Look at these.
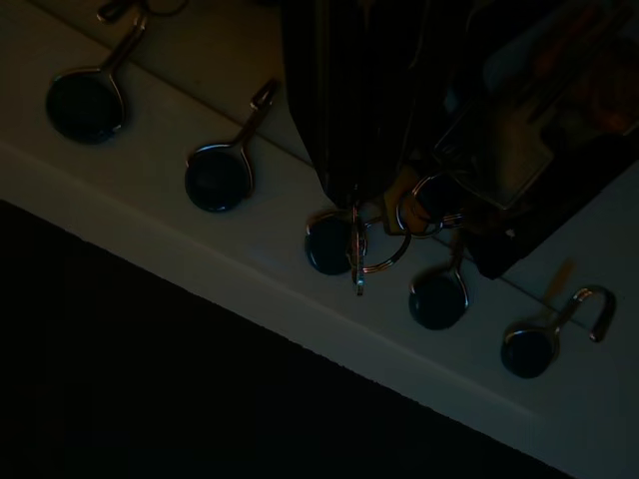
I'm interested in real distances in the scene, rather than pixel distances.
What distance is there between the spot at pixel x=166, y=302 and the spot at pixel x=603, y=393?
Around 7.4 inches.
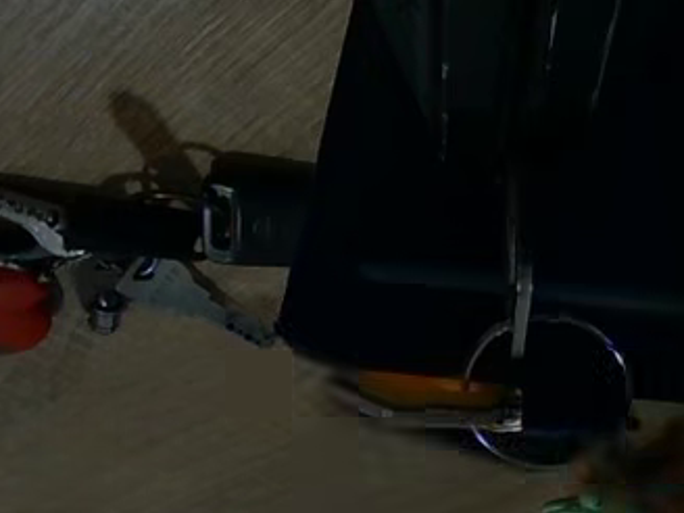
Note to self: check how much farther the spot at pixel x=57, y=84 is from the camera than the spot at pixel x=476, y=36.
Around 5.1 inches.
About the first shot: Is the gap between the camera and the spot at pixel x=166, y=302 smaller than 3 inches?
Nope.
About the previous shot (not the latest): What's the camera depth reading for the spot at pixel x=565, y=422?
Around 6.8 inches.
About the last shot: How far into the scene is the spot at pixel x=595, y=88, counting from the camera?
Around 2.9 inches.
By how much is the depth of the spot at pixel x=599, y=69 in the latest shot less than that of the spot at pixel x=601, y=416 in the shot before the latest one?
4.0 inches.
